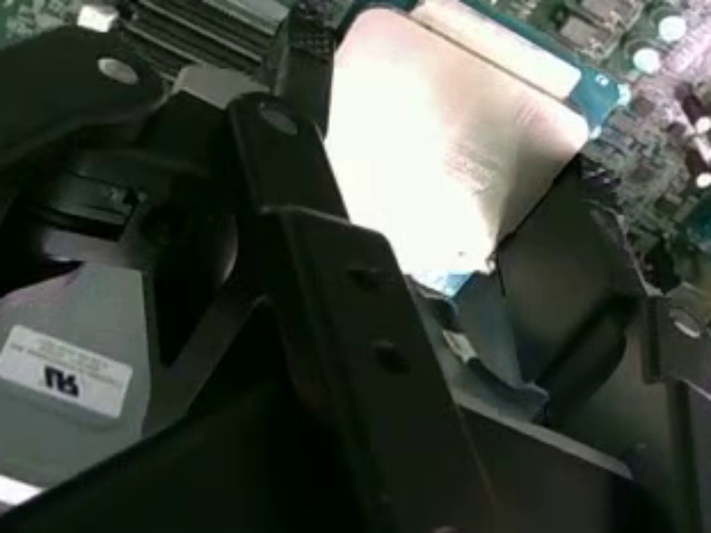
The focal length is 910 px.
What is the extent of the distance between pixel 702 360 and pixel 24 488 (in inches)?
5.28

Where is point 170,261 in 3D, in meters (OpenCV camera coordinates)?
(-0.022, -0.001, 0.109)

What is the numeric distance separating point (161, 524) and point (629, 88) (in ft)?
0.827

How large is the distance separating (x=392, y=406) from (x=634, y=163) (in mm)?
253

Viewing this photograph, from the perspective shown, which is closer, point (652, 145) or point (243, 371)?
point (243, 371)

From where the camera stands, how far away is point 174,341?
107 mm

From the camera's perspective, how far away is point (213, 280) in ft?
0.350

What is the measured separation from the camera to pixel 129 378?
22.5 cm

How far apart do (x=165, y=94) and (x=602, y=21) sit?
199 millimetres

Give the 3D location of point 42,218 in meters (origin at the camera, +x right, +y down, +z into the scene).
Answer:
(-0.034, -0.005, 0.100)

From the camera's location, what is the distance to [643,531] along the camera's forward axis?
0.282 feet

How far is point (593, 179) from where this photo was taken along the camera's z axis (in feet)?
0.483

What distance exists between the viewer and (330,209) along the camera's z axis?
0.317 ft

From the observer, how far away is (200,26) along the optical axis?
0.900 feet

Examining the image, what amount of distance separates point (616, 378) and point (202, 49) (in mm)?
201

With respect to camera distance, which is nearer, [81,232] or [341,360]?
[341,360]

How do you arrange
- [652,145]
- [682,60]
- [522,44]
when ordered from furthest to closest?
[652,145] → [682,60] → [522,44]

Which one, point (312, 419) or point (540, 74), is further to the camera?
point (540, 74)

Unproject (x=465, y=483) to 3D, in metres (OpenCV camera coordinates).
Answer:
(0.008, 0.016, 0.070)

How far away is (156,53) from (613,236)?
187mm

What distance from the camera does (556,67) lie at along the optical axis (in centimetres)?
13.9

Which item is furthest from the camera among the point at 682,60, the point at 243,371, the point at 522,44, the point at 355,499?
the point at 682,60

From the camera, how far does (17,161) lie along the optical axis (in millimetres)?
85
